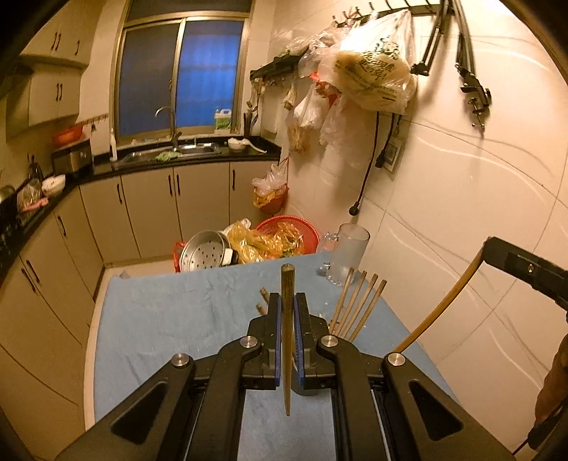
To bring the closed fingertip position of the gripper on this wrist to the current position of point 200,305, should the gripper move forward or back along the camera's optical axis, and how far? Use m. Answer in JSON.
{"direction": "forward", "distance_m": 0.315}

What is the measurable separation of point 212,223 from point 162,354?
1.25 meters

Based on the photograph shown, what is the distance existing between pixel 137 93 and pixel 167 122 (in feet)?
1.40

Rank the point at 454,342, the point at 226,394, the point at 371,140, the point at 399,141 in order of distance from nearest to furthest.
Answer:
the point at 226,394
the point at 454,342
the point at 399,141
the point at 371,140

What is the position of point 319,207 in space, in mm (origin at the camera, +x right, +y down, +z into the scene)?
(167, -172, 1015)

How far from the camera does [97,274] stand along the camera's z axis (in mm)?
1175

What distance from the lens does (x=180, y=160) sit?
3.791 feet

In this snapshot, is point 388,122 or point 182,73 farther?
point 182,73

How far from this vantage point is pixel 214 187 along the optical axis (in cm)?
134.1

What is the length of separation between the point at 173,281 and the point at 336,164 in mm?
734

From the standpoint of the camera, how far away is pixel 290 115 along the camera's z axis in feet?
3.40

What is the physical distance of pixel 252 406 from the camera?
0.28 meters

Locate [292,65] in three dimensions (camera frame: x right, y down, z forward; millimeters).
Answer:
(47, -1006, 928)

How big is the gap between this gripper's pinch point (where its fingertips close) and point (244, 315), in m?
0.35

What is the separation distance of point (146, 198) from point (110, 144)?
1.899 ft

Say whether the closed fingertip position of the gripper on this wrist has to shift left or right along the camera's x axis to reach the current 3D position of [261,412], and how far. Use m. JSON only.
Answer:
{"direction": "left", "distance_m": 0.036}

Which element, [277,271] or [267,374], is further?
[277,271]

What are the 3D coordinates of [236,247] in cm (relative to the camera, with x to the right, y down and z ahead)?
(-18.6, 1.6, 83.8)

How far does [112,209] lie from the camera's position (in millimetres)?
1115

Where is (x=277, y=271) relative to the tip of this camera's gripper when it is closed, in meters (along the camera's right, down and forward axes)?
(-0.016, 0.040, 0.441)

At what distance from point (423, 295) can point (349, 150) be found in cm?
49.3

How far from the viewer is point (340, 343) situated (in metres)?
0.08

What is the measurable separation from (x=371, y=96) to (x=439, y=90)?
19.4 cm

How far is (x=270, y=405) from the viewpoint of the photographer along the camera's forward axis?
291 millimetres

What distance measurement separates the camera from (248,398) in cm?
29.6

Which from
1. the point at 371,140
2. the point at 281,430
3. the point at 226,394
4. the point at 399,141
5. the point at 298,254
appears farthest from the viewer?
the point at 298,254

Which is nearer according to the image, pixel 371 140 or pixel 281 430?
pixel 281 430
